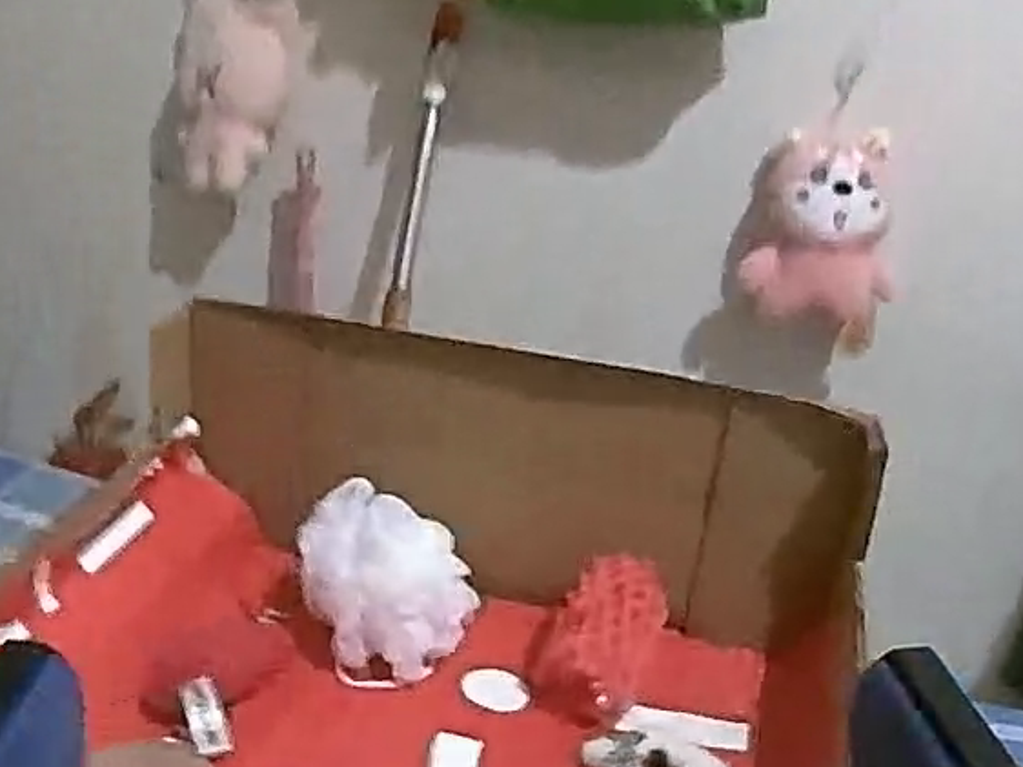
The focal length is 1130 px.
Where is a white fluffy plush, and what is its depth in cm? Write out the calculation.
Position in the image: (383, 580)
Endpoints: (340, 483), (427, 672)
Size in pixels = √((427 − 340)² + (672 − 483)²) = 208 px
Physical size ≈ 9.6 cm
Distance from the camera = focal length × physical size ÷ size in pixels = 1130 × 9.6 ÷ 208 = 52.2 cm
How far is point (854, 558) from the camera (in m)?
0.50
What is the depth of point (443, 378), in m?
0.56
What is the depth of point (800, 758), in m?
0.46
